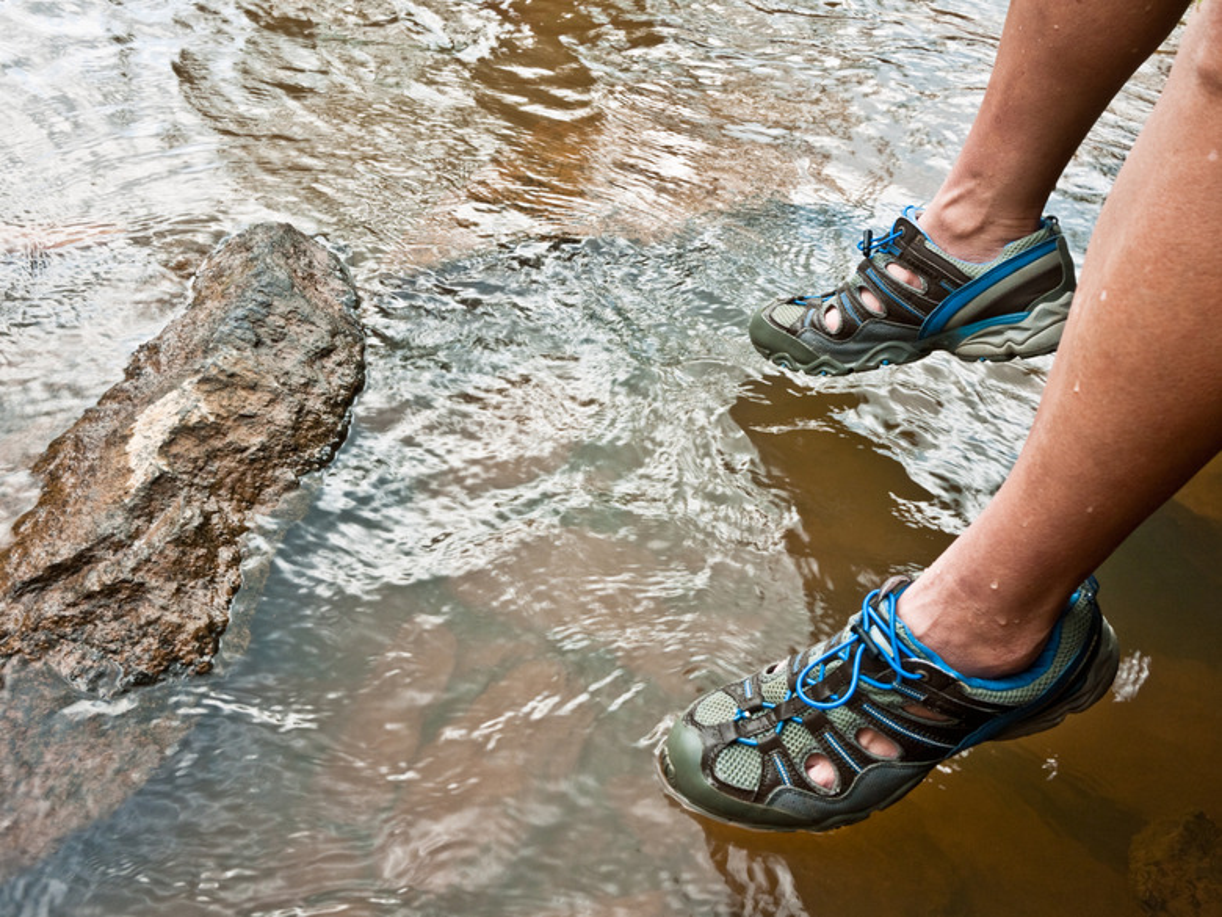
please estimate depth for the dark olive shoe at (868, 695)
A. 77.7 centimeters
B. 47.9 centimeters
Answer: A. 77.7 centimeters
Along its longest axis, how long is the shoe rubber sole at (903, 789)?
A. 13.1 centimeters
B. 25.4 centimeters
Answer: B. 25.4 centimeters
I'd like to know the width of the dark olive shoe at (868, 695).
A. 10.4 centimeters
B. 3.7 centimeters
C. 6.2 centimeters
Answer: A. 10.4 centimeters
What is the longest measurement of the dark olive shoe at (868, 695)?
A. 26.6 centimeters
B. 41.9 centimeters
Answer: A. 26.6 centimeters
